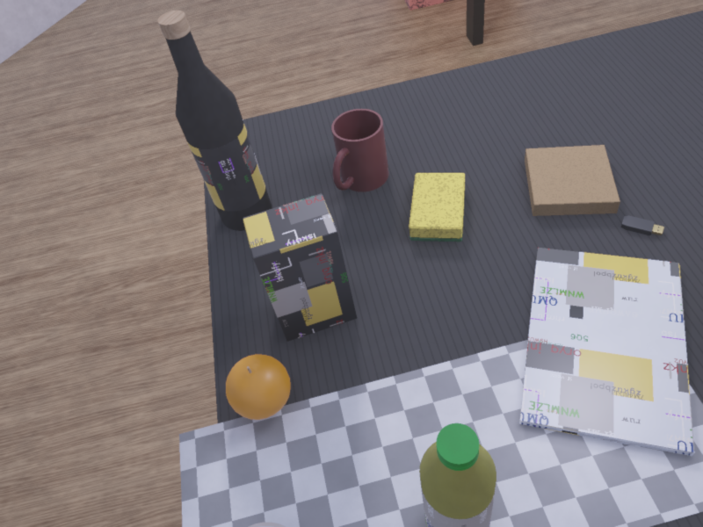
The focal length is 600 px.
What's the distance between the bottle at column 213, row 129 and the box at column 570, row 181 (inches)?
18.3
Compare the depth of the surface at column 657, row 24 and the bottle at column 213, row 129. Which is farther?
surface at column 657, row 24
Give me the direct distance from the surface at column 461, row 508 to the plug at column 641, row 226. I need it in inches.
18.6
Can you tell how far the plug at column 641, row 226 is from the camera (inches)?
29.4
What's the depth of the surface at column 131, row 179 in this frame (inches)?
94.6
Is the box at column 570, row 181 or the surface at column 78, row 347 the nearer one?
box at column 570, row 181
